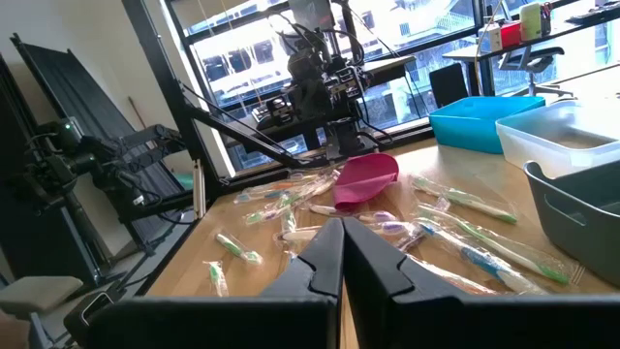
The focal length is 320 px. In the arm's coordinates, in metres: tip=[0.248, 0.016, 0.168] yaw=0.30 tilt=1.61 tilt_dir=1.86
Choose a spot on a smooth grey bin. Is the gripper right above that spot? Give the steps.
Smooth grey bin: at (591, 214)
Where the gripper would land: below the image
Error right in the image: about 0.176 m
Error up in the image: about 0.123 m
Image right, in the arm's axes = (cos(yaw), sin(yaw)) = (cos(0.30), sin(0.30)) = (0.955, 0.296)
Image up, in the arm's axes = (-sin(yaw), cos(yaw)) = (-0.296, 0.955)
Move = error right * image right + error up * image up = 0.176 * (0.955, 0.296) + 0.123 * (-0.296, 0.955) = (0.132, 0.170) m
New position = tip + move = (0.248, 0.016) + (0.132, 0.170) = (0.380, 0.186) m
Length of the move = sqrt(0.132^2 + 0.170^2) = 0.215 m
Lined up (within 0.02 m)? 0.215 >= 0.02, so no
